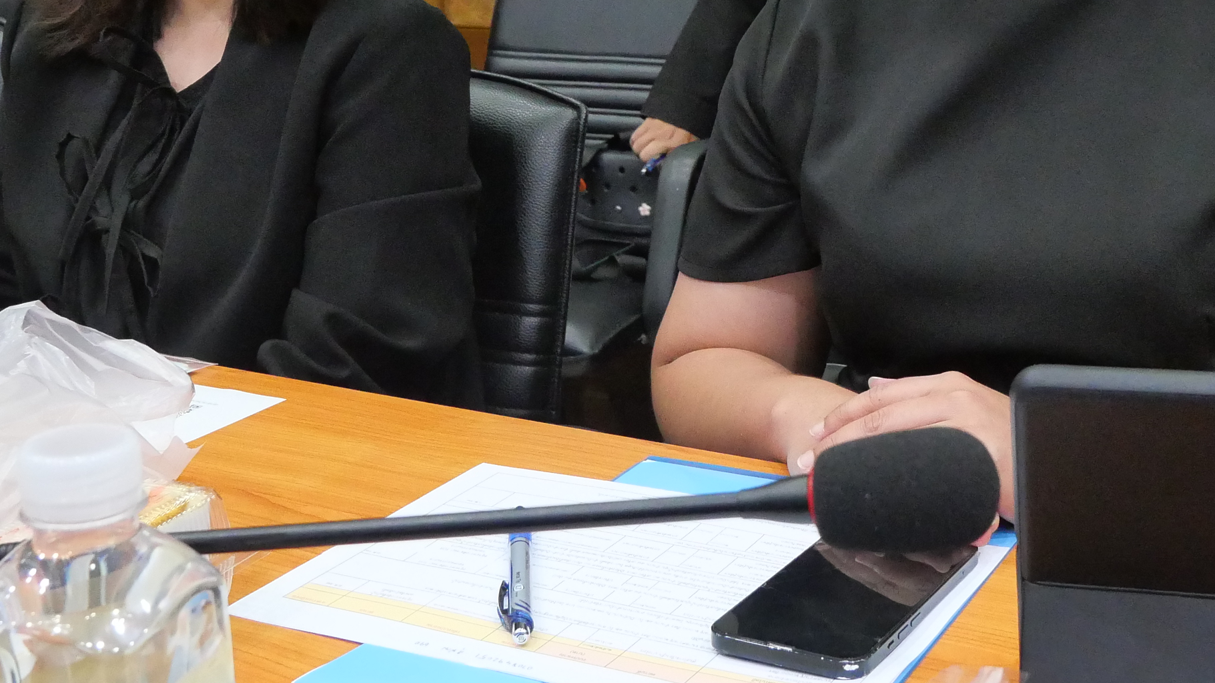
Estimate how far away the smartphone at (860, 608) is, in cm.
74.9
